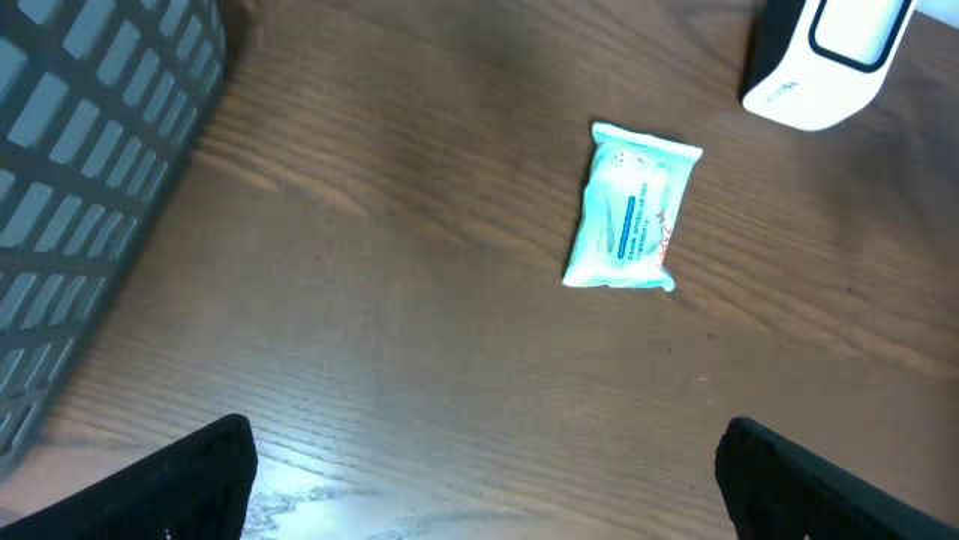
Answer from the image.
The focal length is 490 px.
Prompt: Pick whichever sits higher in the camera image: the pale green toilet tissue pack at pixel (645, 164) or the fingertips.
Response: The pale green toilet tissue pack at pixel (645, 164) is higher in the camera image.

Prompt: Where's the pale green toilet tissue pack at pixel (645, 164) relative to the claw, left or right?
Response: Should be right.

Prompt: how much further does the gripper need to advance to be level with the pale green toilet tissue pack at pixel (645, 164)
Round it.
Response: About 0.29 meters, forward only.

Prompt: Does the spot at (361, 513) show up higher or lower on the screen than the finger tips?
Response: The spot at (361, 513) is lower in the photo.

